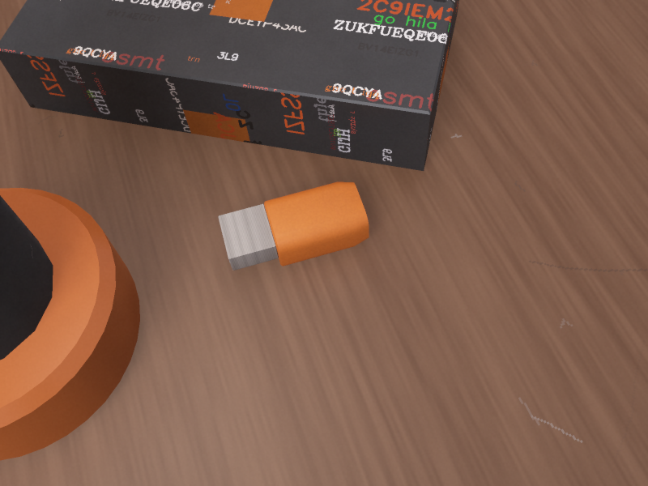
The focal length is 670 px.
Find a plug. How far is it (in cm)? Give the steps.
Pixel: (296, 226)
Opposite edges: (225, 247), (364, 209)
Apparent span = √((364 − 225)² + (247 − 209)²) = 144 px
Real span ≈ 5.2 cm
Distance = focal length × real span ÷ apparent span = 670 × 5.2 ÷ 144 = 24.2 cm
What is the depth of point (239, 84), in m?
0.254
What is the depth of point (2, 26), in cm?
33.0
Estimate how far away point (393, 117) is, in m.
0.248
